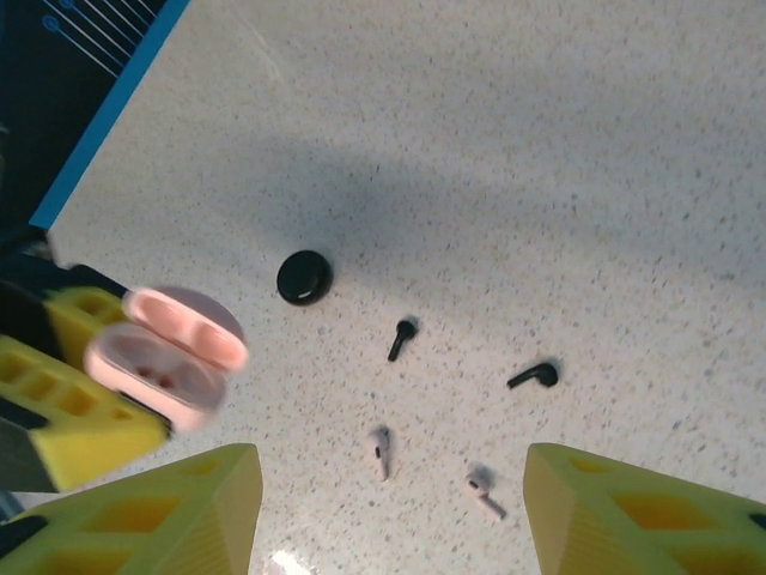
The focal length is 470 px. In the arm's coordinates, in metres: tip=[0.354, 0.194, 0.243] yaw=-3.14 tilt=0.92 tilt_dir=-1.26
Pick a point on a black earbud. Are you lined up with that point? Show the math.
Black earbud: pixel (543, 371)
Spot straight below the gripper: (529, 480)
Gap right in the image: about 0.018 m
Gap up in the image: about 0.065 m
Image right, in the arm's axes = (cos(yaw), sin(yaw)) = (cos(-3.14), sin(-3.14)) = (-1.000, -0.002)
Image up, in the arm's axes = (-sin(yaw), cos(yaw)) = (0.002, -1.000)
Move = gap right * image right + gap up * image up = 0.018 * (-1.000, -0.002) + 0.065 * (0.002, -1.000) = (-0.018, -0.065) m
Goal = tip + move = (0.354, 0.194) + (-0.018, -0.065) = (0.336, 0.129) m
Length of the move = sqrt((-0.018)^2 + (-0.065)^2) = 0.067 m
Lined up (within 0.02 m)? 0.067 >= 0.02, so no
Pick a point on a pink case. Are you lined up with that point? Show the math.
Pink case: pixel (169, 359)
Spot straight below the gripper: (529, 480)
Gap right in the image: about -0.101 m
Gap up in the image: about 0.040 m
Image right, in the arm's axes = (cos(yaw), sin(yaw)) = (cos(-3.14), sin(-3.14)) = (-1.000, -0.002)
Image up, in the arm's axes = (-sin(yaw), cos(yaw)) = (0.002, -1.000)
Move = gap right * image right + gap up * image up = -0.101 * (-1.000, -0.002) + 0.040 * (0.002, -1.000) = (0.101, -0.040) m
Goal = tip + move = (0.354, 0.194) + (0.101, -0.040) = (0.455, 0.154) m
Length of the move = sqrt(0.101^2 + (-0.040)^2) = 0.109 m
Lined up (within 0.02 m)? 0.109 >= 0.02, so no
